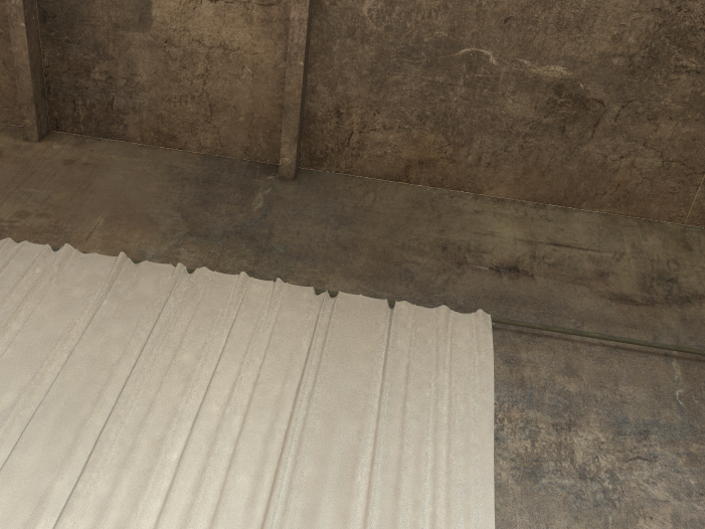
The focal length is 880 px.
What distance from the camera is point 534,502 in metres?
6.74

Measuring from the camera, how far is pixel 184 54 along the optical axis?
35.1 feet

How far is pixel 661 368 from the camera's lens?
27.8 ft

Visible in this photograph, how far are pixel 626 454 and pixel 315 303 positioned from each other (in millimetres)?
3129

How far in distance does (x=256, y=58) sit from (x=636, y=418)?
5.88 m

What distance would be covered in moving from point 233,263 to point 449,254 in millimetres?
2364

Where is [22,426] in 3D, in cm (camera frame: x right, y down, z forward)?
(-254, 123, 658)

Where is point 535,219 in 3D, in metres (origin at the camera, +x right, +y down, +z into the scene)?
(2.14, -0.50, 10.77)

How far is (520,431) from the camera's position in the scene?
24.4 ft

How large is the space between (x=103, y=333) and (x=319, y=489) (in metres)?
2.57

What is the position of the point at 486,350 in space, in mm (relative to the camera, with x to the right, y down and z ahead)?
(1214, 784, 8099)

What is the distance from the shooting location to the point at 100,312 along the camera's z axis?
25.8 feet

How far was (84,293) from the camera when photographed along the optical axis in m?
8.13

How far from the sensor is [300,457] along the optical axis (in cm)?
658

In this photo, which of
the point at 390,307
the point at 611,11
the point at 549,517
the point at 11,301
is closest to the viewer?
the point at 549,517

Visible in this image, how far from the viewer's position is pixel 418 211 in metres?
10.6

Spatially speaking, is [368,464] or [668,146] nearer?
[368,464]

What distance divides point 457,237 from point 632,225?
7.42 feet

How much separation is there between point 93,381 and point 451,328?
10.9 feet

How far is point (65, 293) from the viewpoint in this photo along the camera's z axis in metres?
8.09

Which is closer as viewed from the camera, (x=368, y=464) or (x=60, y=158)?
(x=368, y=464)

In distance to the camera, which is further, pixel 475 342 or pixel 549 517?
pixel 475 342

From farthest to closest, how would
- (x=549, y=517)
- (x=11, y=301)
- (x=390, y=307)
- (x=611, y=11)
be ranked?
(x=611, y=11) > (x=390, y=307) > (x=11, y=301) > (x=549, y=517)
